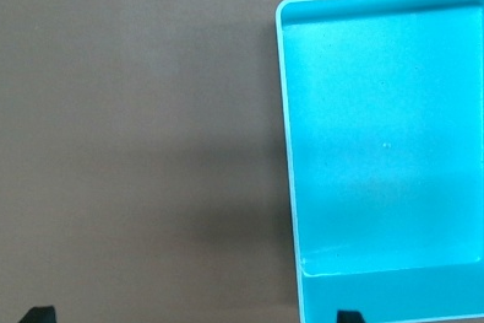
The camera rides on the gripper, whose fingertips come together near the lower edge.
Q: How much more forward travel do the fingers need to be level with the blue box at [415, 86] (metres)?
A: 0.368 m more.
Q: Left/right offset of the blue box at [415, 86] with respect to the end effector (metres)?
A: About 0.217 m right.
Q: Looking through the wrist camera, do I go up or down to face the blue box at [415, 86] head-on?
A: Up, in the image.
